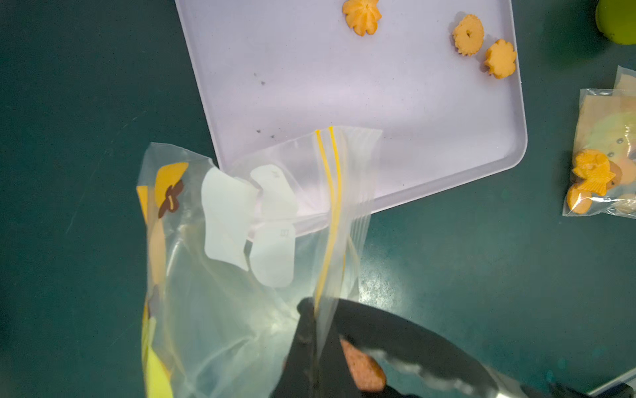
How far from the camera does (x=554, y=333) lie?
336 millimetres

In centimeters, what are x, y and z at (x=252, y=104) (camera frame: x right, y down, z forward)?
(-6.2, -8.2, 22.4)

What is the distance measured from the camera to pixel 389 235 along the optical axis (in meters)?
0.27

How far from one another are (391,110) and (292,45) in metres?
0.13

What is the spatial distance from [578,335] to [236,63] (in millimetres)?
604

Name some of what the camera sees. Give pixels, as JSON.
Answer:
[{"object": "bag", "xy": [240, 310]}]

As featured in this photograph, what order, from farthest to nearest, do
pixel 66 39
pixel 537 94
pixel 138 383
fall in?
1. pixel 537 94
2. pixel 138 383
3. pixel 66 39

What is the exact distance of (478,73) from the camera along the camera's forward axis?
28.0cm

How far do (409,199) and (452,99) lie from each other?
12.9 centimetres

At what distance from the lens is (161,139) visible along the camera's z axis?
0.690ft

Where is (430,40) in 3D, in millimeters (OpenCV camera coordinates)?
(137, -167, 263)

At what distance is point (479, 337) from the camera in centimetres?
30.6

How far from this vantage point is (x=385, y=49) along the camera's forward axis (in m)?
0.25

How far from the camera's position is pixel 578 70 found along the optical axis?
31.9 cm

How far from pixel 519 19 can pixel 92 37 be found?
48.2 centimetres

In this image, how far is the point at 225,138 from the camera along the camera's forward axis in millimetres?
220

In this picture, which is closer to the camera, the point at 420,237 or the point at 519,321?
the point at 420,237

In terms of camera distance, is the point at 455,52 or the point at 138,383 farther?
the point at 455,52
